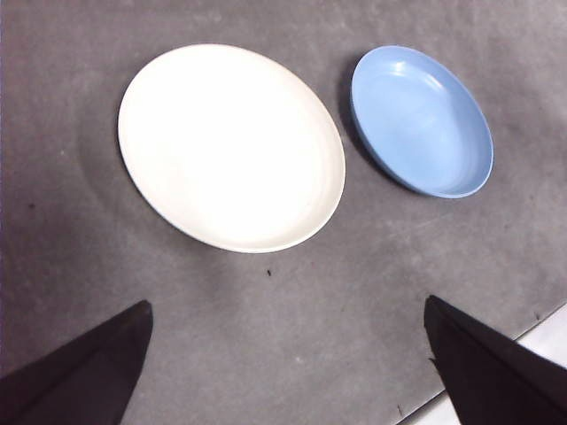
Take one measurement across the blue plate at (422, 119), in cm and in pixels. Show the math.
Real size ≈ 20.0 cm
Edges: (358, 62), (482, 186)
Size in the image = √((482 − 358)² + (186 − 62)²) = 175 px
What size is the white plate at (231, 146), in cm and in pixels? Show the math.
Real size ≈ 20.2 cm
Edges: (138, 73), (325, 223)
Size in the image = √((325 − 138)² + (223 − 73)²) = 240 px
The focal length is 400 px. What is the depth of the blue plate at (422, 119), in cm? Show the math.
Depth = focal length × real size / size in the image = 400 × 20.0 / 175 = 45.7 cm
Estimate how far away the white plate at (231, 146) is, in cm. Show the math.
Depth = focal length × real size / size in the image = 400 × 20.2 / 240 = 33.7 cm
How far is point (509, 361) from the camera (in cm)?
8.3
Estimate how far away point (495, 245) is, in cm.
47.0
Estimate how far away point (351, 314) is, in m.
0.358
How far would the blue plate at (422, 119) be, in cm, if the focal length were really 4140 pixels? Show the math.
Depth = focal length × real size / size in the image = 4140 × 20.0 / 175 = 473.1 cm
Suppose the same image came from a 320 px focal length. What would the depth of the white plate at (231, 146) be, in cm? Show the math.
Depth = focal length × real size / size in the image = 320 × 20.2 / 240 = 26.9 cm
